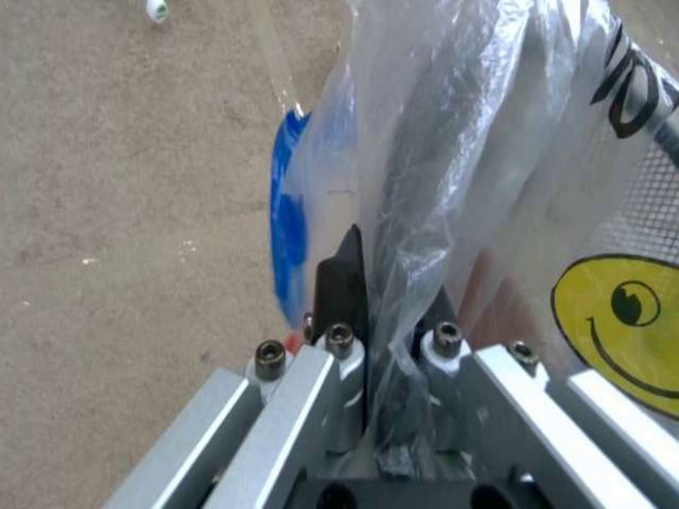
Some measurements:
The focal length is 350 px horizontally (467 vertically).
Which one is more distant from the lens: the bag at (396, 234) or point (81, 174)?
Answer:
Point (81, 174) is farther.
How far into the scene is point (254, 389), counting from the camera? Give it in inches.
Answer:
Looks like 3.2 inches.
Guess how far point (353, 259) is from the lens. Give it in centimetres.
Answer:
Depth: 11.6 centimetres.
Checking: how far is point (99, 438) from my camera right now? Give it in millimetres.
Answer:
Depth: 392 millimetres.
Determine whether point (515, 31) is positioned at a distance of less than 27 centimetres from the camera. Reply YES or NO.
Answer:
YES
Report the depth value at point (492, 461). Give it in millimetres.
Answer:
Point (492, 461) sits about 79 millimetres away.
